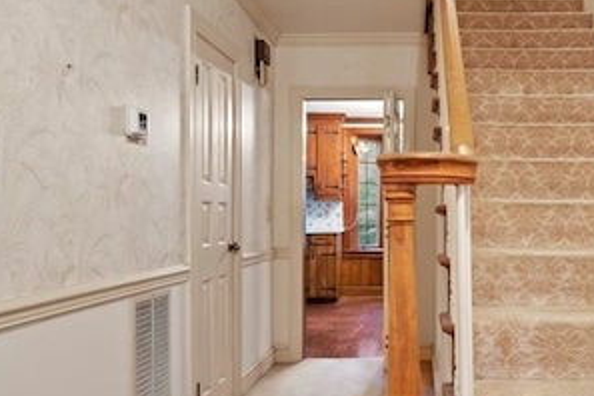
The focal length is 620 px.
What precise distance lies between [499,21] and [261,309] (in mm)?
2454

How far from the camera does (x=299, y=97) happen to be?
15.4ft

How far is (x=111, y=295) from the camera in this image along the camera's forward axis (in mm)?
2248

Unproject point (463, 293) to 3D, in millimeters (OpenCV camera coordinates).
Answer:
(362, 207, 1307)

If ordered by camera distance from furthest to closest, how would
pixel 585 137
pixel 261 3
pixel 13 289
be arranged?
pixel 261 3 → pixel 585 137 → pixel 13 289

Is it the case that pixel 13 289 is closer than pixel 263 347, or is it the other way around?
pixel 13 289

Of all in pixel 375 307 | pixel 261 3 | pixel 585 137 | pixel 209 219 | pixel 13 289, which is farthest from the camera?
pixel 375 307

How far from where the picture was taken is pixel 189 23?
3.05 m

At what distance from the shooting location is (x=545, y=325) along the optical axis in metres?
1.77

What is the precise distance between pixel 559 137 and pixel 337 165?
5810 millimetres

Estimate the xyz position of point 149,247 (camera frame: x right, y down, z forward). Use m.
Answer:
(-0.55, 0.20, 2.59)

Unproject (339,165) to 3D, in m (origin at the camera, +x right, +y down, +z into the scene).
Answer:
(0.60, -0.43, 8.48)

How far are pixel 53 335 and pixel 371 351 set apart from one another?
3.41 metres

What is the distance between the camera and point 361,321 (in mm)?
6593

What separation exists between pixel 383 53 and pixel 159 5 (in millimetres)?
2159

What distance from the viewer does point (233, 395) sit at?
3.68 meters

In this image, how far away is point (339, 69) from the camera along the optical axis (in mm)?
4641

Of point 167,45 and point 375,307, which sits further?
point 375,307

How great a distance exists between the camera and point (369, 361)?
4602 mm

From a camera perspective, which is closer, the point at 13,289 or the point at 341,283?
the point at 13,289

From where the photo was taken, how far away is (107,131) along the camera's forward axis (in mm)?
2286

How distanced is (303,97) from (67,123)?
2.78 meters

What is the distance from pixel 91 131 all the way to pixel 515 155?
1.71m
